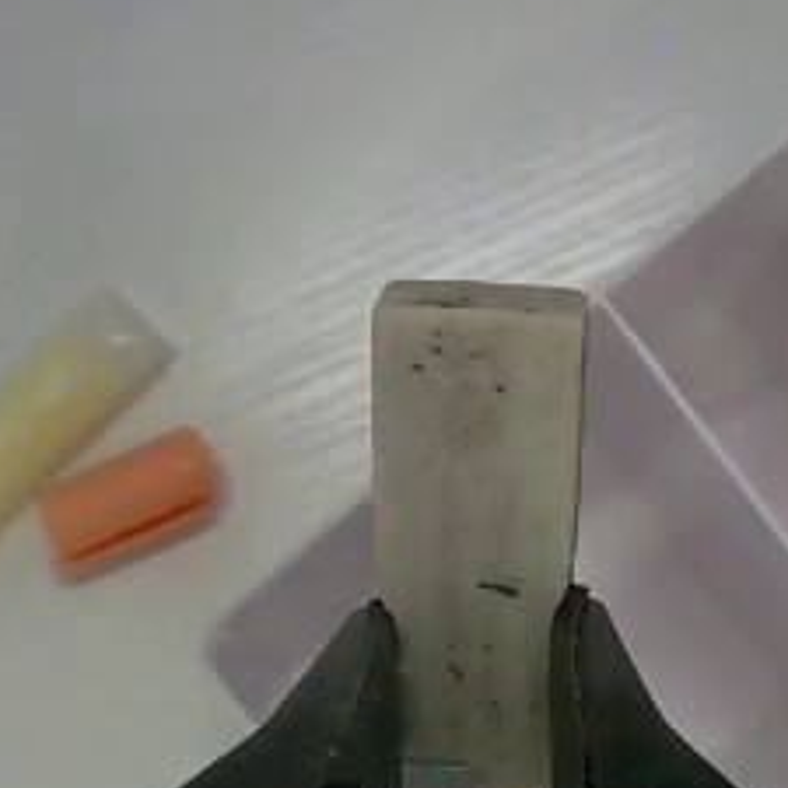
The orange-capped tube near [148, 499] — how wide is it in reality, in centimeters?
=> 2.2
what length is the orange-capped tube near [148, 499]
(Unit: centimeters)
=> 4.2
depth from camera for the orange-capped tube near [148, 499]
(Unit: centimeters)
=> 32.0
